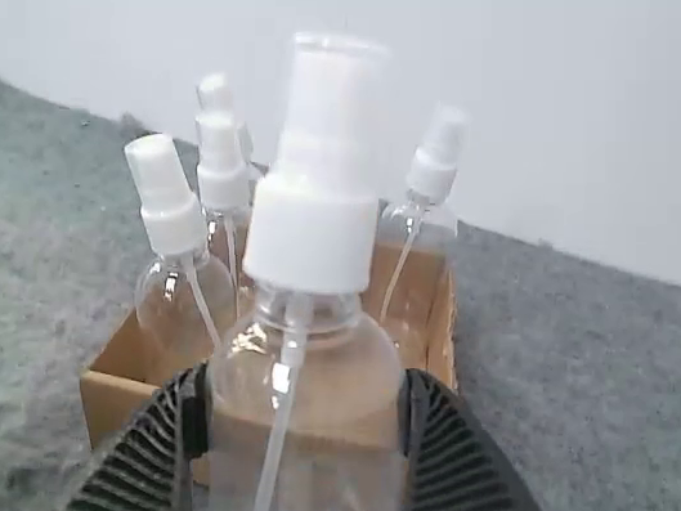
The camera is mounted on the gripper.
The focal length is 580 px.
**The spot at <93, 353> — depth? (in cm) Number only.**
32.2

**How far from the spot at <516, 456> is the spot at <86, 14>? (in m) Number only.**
0.509

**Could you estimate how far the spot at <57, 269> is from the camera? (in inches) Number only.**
14.9

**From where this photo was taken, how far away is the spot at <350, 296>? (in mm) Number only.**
113

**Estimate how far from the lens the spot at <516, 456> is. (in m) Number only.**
0.295

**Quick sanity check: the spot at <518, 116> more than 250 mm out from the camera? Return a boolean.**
true

